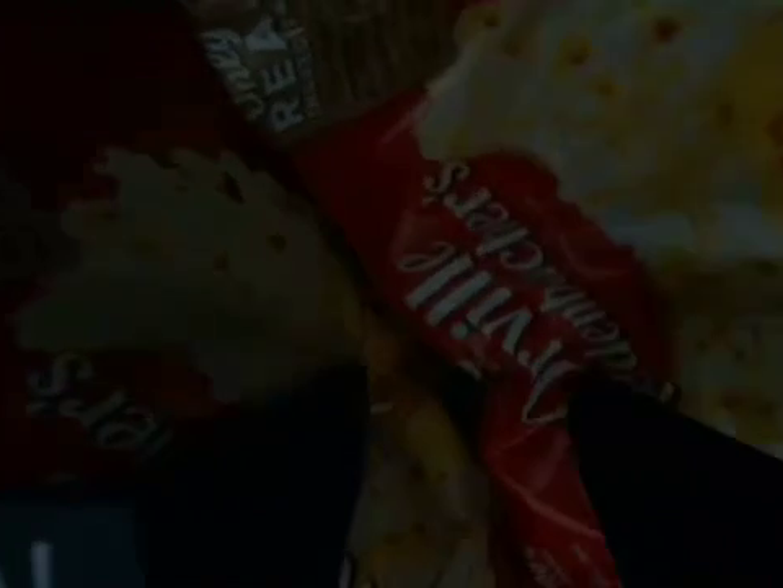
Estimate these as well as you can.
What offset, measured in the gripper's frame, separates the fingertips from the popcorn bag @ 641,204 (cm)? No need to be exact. Right 3 cm / up 4 cm / back 0 cm.
